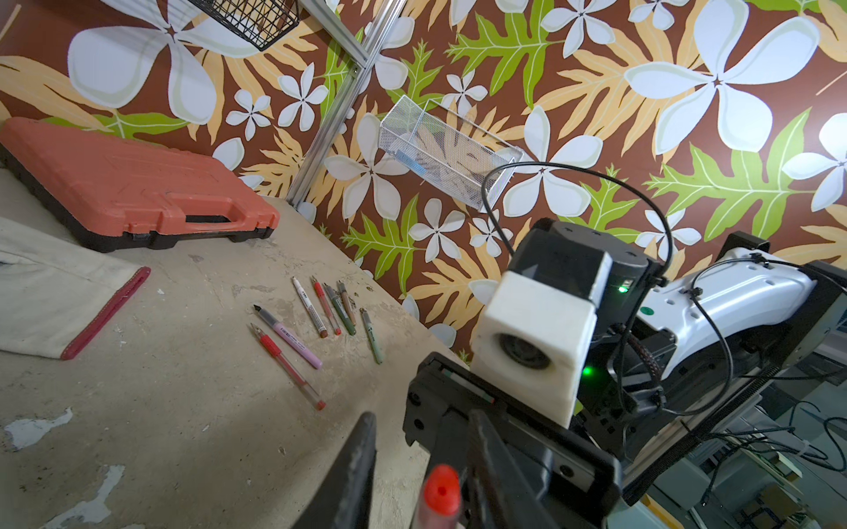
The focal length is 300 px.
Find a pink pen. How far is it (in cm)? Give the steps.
Position in the image: (266, 314)
Edge pixels: (254, 304), (320, 367)
Apparent size = √((320 − 254)² + (367 − 304)²) = 91 px
True size ≈ 12.2 cm
Depth = focal length × true size ÷ apparent size = 300 × 12.2 ÷ 91 = 40.2 cm
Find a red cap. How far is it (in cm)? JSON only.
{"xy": [442, 491], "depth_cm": 8.1}
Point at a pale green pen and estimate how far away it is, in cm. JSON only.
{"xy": [366, 318], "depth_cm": 55.3}
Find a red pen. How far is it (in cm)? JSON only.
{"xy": [319, 289], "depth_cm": 53.2}
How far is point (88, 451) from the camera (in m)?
0.210
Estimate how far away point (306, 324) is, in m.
0.453
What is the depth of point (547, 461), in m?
0.123
